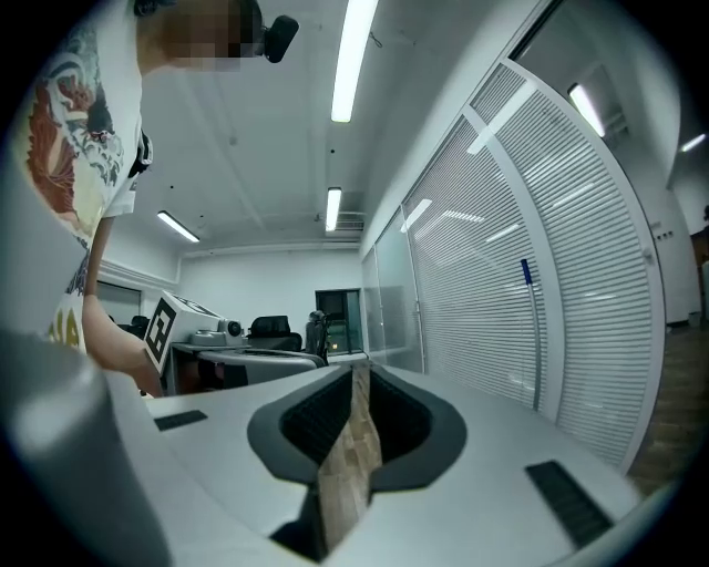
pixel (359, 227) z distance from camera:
3904 mm
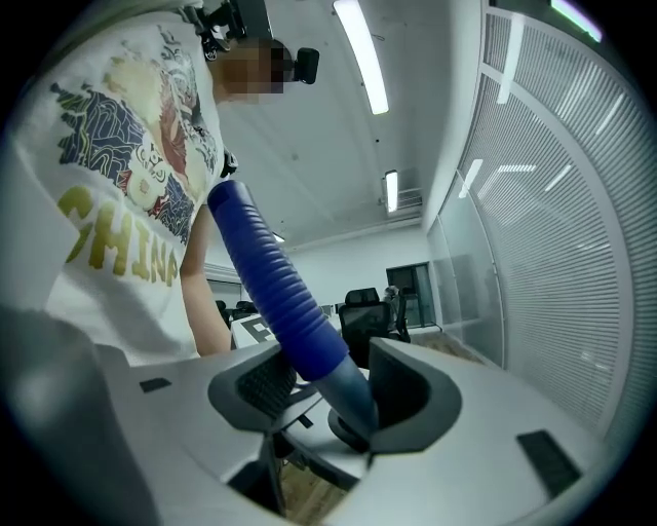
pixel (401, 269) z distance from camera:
4076 mm
